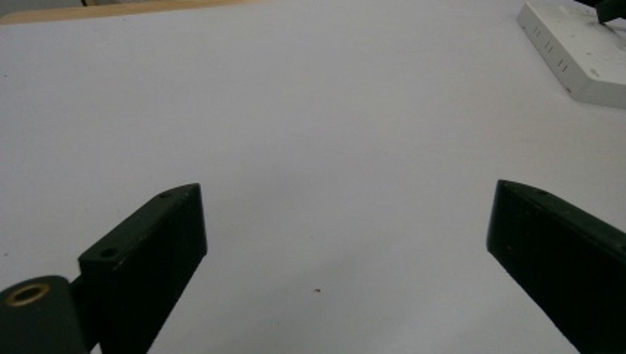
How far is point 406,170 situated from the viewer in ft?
0.723

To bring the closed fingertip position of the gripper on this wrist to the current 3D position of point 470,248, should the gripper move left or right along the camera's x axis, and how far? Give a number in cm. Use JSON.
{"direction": "right", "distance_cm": 8.0}

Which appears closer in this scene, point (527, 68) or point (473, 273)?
point (473, 273)

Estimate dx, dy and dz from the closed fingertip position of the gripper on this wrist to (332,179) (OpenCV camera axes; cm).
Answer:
(0.3, -0.6, 9.5)

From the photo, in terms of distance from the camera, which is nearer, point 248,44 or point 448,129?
point 448,129

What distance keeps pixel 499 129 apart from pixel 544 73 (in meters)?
0.140

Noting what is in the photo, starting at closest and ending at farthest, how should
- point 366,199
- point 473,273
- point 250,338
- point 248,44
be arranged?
point 250,338 < point 473,273 < point 366,199 < point 248,44

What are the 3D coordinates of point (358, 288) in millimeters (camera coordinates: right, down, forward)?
(22, 55, 159)

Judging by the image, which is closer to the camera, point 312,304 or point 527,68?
point 312,304

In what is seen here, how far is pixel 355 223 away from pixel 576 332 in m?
0.122

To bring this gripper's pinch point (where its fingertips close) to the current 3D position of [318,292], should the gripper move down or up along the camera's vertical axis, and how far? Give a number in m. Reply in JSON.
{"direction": "down", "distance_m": 0.049}

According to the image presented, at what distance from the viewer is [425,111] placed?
271 mm

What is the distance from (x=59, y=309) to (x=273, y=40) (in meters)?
0.330

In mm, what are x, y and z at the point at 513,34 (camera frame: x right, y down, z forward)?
(257, -183, 408)

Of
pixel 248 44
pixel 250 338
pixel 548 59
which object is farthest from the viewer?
pixel 548 59

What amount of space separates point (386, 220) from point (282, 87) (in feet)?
0.498

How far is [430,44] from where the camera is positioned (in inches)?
14.33

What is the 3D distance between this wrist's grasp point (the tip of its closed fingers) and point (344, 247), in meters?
0.069

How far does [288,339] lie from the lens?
141 millimetres

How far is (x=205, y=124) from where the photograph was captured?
236 mm

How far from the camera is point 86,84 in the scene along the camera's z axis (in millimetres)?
256

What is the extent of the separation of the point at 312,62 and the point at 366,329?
24.7 cm

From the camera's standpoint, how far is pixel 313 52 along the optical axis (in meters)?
0.326

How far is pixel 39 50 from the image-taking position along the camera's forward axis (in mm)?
282

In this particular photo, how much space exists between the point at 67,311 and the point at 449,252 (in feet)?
0.567

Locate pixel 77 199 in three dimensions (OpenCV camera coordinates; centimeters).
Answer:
(-13.4, 1.3, 18.1)

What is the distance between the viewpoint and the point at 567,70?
322 mm
